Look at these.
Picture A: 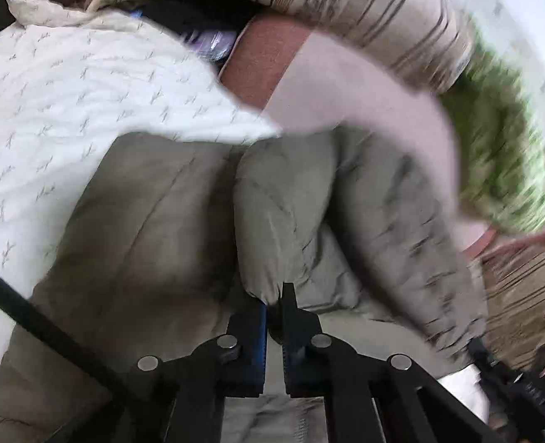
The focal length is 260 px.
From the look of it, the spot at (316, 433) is 17.7 centimetres from the camera.
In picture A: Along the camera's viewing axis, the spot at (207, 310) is 15.7 centimetres out.
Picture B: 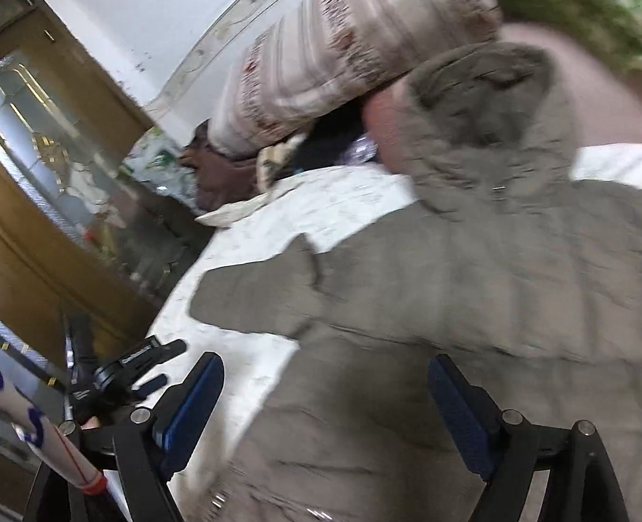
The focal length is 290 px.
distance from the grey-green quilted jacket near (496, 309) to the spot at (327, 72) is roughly 50.3 centimetres
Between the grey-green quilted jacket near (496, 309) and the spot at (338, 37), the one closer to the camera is the grey-green quilted jacket near (496, 309).
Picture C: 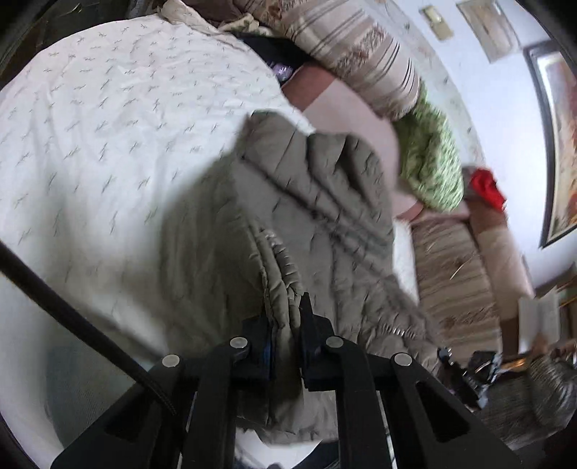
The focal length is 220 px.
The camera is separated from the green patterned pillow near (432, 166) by 65.5 centimetres.
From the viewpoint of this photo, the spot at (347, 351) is 7.3 centimetres away.
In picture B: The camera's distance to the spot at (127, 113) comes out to 90.5 centimetres.
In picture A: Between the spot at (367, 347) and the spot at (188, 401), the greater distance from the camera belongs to the spot at (367, 347).
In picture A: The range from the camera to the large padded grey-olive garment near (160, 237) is 16.2 centimetres.
